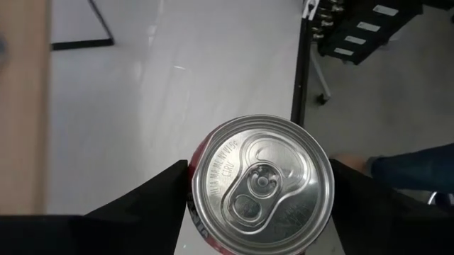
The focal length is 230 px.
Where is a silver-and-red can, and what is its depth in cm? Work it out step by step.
Pixel: (260, 197)
Edges: (191, 184), (333, 186)
Size in the image = sqrt((333 - 191)^2 + (186 - 184)^2) = 142 px
Actual size: about 5.3 cm
Depth = focal length * actual size / size in the image = 230 * 5.3 / 142 = 8.6 cm
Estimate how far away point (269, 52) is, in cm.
35.3
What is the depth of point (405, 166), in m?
0.976
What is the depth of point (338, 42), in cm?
53.8
